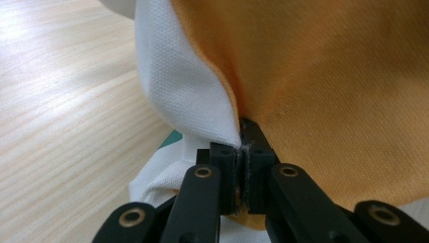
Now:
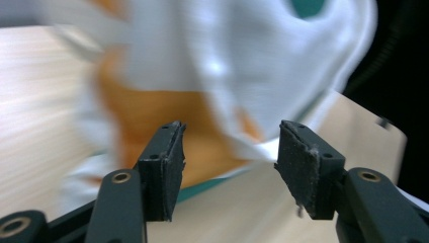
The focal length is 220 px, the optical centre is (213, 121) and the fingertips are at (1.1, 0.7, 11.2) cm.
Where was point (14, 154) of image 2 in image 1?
[59, 147]
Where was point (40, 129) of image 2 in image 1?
[88, 108]
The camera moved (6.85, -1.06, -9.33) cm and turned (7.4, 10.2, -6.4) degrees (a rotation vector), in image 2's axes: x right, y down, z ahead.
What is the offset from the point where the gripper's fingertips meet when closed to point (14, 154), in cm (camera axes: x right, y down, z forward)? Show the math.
Match in image 1: (59, 147)
Lens distortion: small
Without the rotation = (59, 147) rotated by (-7.4, -10.2, 6.4) degrees = (-17, 160)
Disparity in x = -17 - 14 = -31 px
Pixels from centre = -17 - 213 = -230 px
Depth = (focal length * move right - pixels from centre * move ahead) / disparity = (220 * 6.85 - (-230) * (-9.33)) / (-31) = (1507 - 2145.9) / (-31) = -638.9 / (-31) = 20.6 cm
Right of the camera: about -18.8 cm
Down from the camera: about 3.2 cm
From the fingertips = (right, down, depth) - fingertips = (-18.8, 3.2, 20.6) - (1.1, 0.7, 11.2) = (-19.9, 2.5, 9.4) cm
Between the fingers? no
